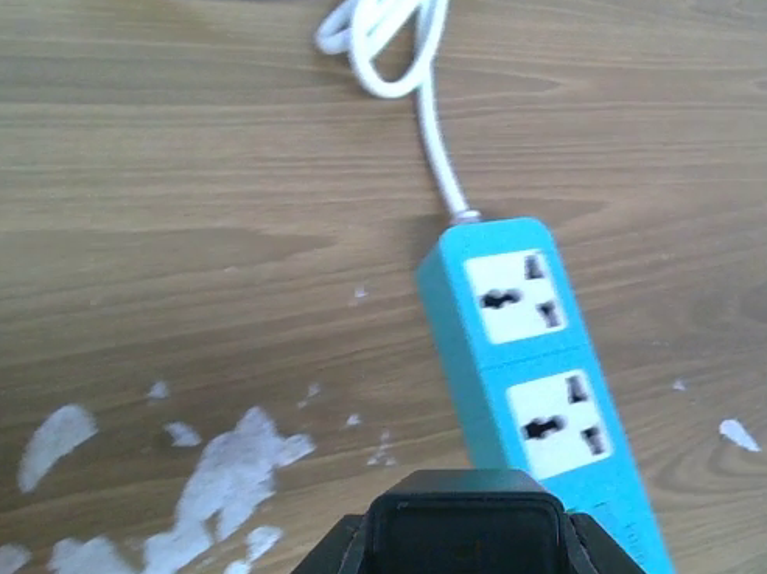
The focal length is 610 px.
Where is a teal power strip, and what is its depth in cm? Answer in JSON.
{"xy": [534, 405], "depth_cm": 21.6}
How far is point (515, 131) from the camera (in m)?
0.295
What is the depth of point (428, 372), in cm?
23.9
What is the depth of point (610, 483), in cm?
21.6
